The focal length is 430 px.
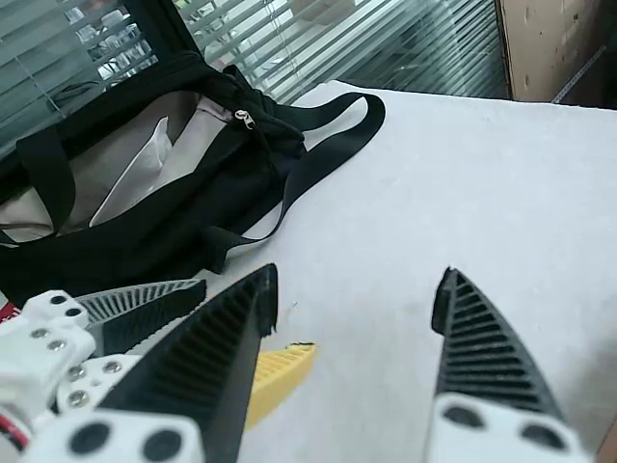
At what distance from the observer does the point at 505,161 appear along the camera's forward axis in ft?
1.475

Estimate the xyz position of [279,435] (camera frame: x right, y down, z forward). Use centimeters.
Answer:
(-2.8, 15.2, 32.6)

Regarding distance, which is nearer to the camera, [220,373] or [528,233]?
[220,373]

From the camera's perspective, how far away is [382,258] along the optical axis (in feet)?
1.381

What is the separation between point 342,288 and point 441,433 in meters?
0.338

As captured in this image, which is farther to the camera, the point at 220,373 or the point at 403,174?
the point at 403,174

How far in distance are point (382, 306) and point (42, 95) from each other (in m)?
0.536

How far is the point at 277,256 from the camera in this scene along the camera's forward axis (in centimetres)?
47.3

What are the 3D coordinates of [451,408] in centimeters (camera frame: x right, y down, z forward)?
(2.4, 3.2, 7.9)

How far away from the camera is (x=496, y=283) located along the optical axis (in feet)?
1.150

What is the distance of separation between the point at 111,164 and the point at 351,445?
0.380m

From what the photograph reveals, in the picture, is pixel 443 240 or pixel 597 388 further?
pixel 443 240

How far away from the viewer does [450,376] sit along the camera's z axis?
90 mm

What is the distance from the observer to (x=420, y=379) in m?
0.318

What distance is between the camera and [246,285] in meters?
0.123

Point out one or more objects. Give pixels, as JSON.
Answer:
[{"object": "black bag", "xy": [145, 192]}]

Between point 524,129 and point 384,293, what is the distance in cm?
24.8

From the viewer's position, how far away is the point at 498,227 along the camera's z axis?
0.391 meters
